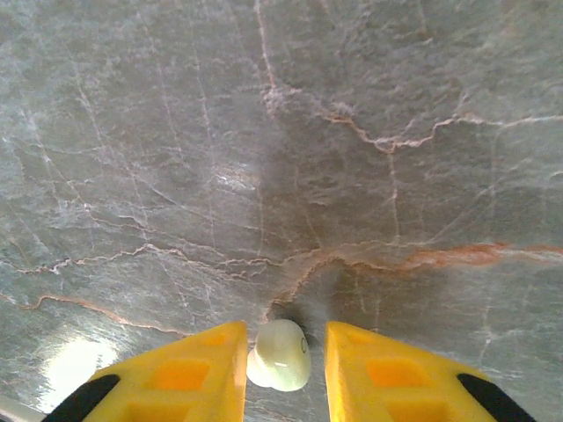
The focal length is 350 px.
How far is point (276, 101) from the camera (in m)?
0.074
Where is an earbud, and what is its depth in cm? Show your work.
Location: (278, 364)
Endpoints: (275, 389), (285, 319)
Apparent size = sqrt((285 - 275)^2 + (389 - 319)^2) = 71 px
Actual size ≈ 2.0 cm
Depth = focal length * actual size / apparent size = 350 * 2.0 / 71 = 9.9 cm
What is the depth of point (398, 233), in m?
0.080
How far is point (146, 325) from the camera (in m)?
0.126
